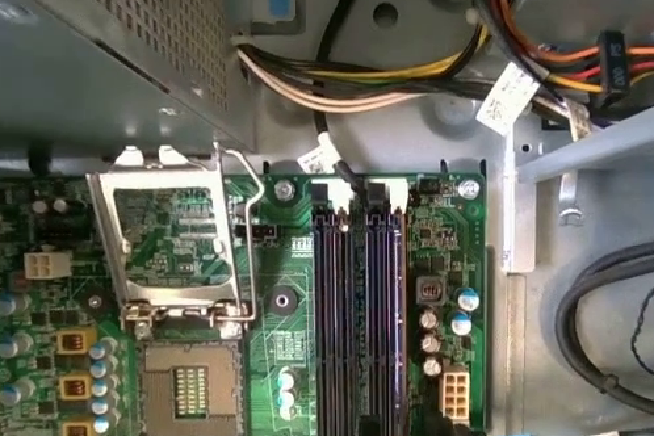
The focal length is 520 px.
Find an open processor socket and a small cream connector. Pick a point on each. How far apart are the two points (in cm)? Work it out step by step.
Open processor socket: pixel (192, 392), depth ≈ 20.9 cm
Small cream connector: pixel (455, 397), depth ≈ 19.9 cm
Difference across the image ≈ 10.4 cm
Depth difference = 20.9 - 19.9 = 1.0 cm
Straight-line distance = √(difference across the image² + depth difference²) = √(10.4² + 1.0²) = 10.4 cm
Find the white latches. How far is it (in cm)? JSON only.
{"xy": [340, 193], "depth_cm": 18.8}
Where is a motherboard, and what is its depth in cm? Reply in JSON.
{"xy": [279, 347], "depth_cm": 20.9}
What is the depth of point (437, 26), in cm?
20.9
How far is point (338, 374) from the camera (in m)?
0.203
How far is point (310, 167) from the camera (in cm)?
21.1
